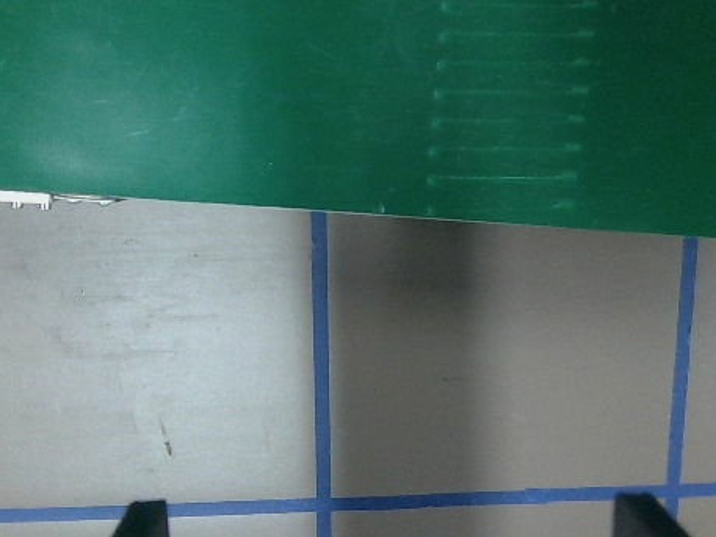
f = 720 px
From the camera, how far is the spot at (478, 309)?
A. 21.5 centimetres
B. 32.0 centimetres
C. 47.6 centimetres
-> C
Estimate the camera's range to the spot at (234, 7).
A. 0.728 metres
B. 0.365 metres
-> B
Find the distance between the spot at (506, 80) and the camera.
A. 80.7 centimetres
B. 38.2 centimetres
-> B
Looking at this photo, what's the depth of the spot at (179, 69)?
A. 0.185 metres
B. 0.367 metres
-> B
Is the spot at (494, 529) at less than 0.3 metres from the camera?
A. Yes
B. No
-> B
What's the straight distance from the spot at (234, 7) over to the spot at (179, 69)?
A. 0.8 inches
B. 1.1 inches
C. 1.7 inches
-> C
